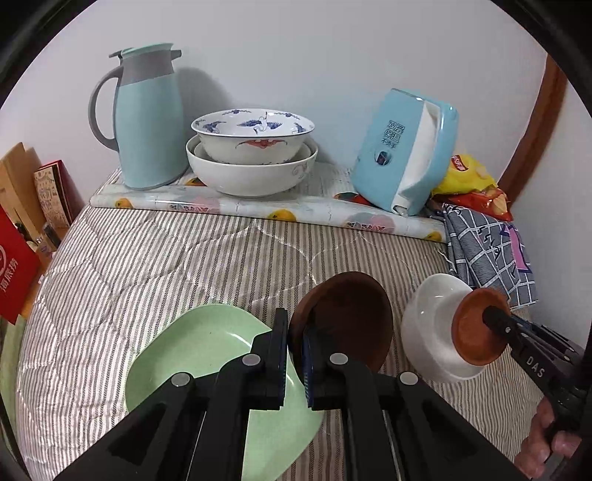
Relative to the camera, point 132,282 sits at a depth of 9 inches.
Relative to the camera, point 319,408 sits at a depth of 3 inches.
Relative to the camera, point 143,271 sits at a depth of 9 inches.
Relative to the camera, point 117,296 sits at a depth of 8 inches.
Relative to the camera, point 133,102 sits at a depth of 8 inches.
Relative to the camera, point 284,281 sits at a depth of 10 inches.
